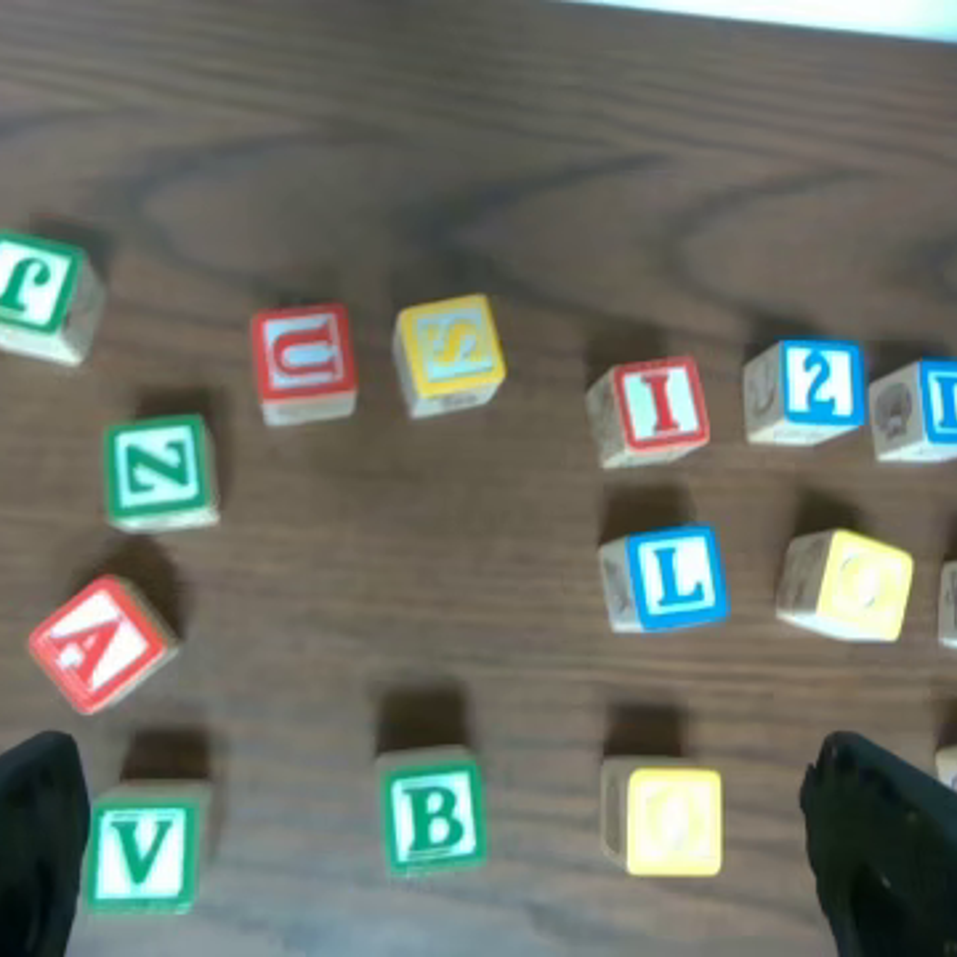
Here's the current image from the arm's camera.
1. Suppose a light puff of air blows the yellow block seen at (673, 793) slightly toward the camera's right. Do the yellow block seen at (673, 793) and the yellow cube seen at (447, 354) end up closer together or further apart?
Further apart
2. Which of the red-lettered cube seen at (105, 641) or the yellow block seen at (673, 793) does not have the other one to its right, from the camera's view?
The yellow block
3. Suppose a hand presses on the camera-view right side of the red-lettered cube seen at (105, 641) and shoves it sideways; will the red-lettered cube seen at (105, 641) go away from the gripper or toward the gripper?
Away from the gripper
